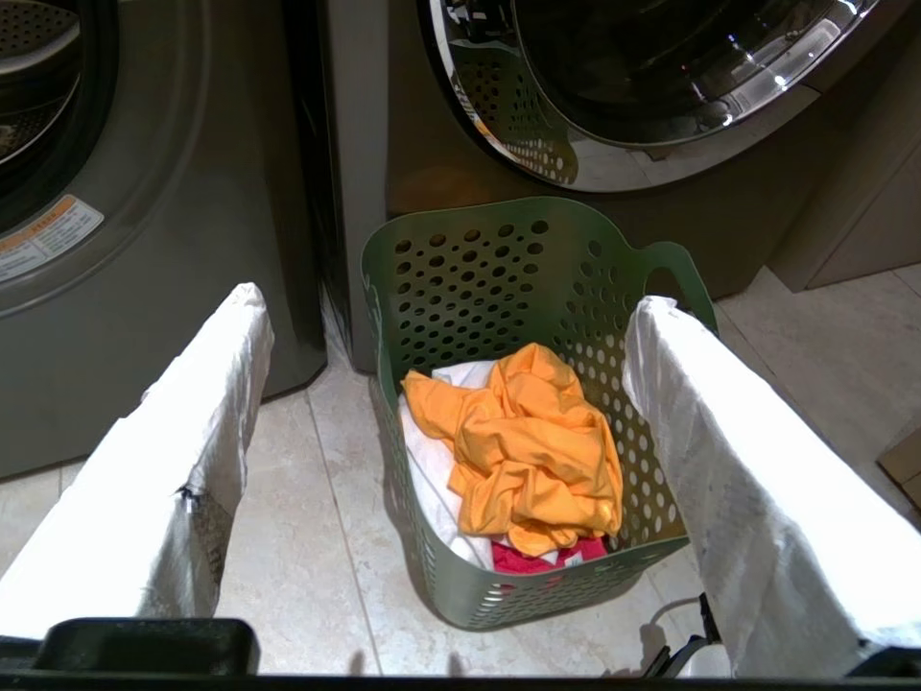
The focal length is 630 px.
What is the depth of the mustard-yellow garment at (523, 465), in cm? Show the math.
Physical size ≈ 21.1 cm
Edges: (494, 368), (550, 550)
Size in pixels = √((550 − 494)² + (550 − 368)²) = 190 px
Depth = focal length × physical size / size in pixels = 630 × 21.1 / 190 = 70.0 cm
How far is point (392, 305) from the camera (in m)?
0.72
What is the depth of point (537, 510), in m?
0.63
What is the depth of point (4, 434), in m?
0.71
